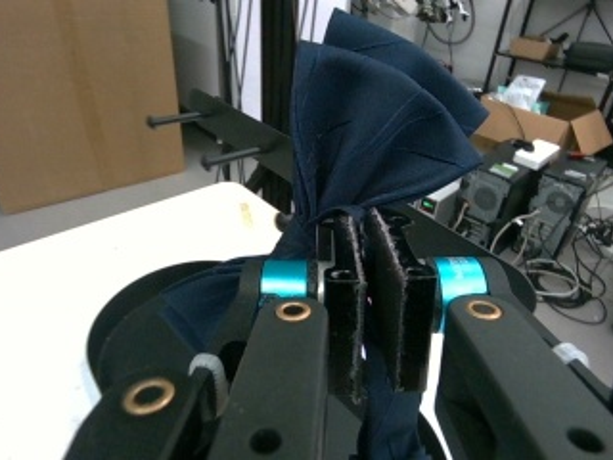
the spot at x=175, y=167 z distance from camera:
1.97 m
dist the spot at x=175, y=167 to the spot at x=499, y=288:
2.02 m
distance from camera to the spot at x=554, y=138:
2.11 m
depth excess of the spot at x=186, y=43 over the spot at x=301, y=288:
2.09 m
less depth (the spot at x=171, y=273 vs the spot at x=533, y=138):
The spot at x=171, y=273
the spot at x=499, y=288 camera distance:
0.08 m
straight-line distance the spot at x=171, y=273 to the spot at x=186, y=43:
2.11 m
